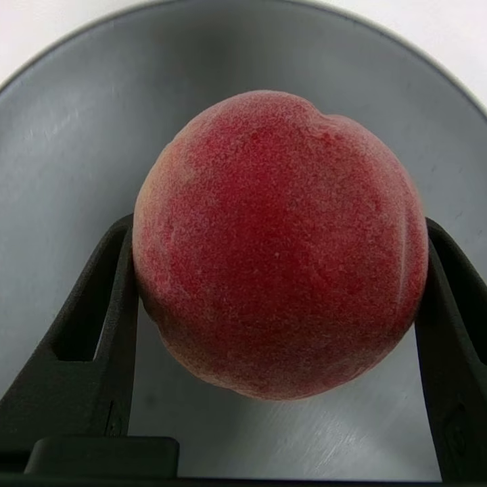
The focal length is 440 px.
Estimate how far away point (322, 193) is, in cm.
9.2
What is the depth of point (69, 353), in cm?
9.2
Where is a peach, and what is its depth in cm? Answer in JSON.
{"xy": [280, 227], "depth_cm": 9.1}
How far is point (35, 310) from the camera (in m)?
0.172
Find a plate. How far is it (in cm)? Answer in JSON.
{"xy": [63, 139], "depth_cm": 17.3}
